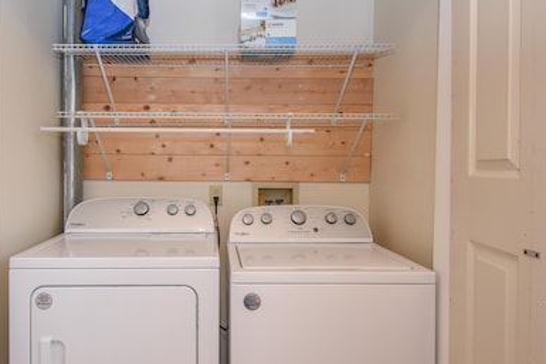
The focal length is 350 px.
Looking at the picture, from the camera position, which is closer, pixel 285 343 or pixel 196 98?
pixel 285 343

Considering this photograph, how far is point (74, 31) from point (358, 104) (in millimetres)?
1606

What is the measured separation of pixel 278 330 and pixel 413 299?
0.49 meters

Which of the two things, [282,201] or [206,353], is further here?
[282,201]

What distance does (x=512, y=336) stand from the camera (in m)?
1.09

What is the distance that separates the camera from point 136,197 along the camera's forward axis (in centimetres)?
183

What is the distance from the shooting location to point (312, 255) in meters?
1.57

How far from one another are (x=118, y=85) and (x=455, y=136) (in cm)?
165

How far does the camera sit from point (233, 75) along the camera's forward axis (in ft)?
6.62

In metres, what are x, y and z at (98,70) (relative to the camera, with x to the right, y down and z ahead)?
(-1.01, -0.64, 1.86)

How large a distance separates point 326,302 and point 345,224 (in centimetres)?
64

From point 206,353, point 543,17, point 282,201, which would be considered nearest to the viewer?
point 543,17

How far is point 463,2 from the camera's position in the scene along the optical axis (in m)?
1.28

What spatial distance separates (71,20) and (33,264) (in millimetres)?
1262

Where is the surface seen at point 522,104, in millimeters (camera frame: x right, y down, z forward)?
(616, -200, 1033)

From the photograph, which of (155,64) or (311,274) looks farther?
(155,64)

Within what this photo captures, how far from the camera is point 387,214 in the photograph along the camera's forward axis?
1.96 meters

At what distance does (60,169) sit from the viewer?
69.4 inches

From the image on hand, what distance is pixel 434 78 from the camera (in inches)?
59.1

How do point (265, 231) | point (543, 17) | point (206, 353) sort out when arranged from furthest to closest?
point (265, 231) → point (206, 353) → point (543, 17)

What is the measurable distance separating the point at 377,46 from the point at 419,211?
2.60ft

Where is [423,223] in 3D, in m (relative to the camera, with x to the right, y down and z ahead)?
(0.59, 0.17, 1.60)

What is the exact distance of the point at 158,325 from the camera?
121 centimetres
